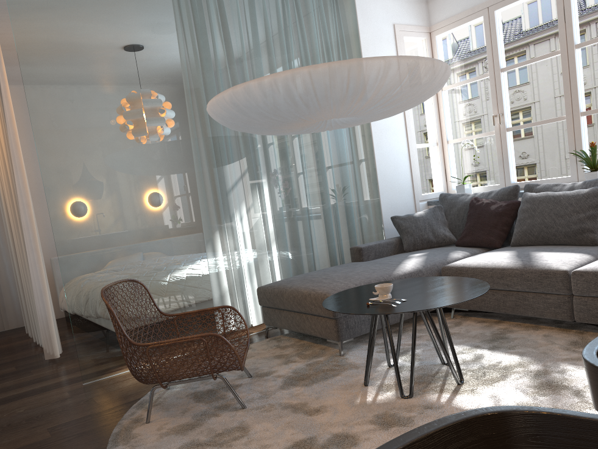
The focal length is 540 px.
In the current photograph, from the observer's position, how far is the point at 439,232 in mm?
4622

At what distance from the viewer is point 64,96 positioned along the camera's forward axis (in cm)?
361

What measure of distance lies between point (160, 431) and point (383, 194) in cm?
323

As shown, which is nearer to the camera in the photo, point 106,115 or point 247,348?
point 247,348

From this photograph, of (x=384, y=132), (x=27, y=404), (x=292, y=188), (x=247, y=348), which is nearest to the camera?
(x=247, y=348)

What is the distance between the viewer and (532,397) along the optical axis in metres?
2.34

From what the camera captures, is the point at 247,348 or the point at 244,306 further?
the point at 244,306

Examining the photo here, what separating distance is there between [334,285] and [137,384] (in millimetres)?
1425

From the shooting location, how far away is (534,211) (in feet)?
13.0

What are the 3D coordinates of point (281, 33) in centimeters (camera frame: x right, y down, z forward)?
(-14, -157, 458)

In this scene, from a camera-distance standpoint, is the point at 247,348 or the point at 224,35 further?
the point at 224,35

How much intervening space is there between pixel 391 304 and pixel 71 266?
221cm

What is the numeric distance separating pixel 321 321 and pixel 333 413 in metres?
1.02

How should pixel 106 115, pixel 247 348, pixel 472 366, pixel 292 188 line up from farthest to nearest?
pixel 292 188, pixel 106 115, pixel 247 348, pixel 472 366

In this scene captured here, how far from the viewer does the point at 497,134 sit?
507 centimetres

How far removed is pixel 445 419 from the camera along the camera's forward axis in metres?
0.80

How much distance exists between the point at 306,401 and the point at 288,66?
9.65 ft

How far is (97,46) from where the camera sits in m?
3.75

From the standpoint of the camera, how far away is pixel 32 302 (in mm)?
4762

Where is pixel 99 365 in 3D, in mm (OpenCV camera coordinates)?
(-1364, 961, 3644)

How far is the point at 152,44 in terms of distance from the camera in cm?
396

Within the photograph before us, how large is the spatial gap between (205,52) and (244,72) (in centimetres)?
34

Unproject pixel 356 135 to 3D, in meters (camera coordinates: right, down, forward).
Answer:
(0.52, -0.81, 4.99)
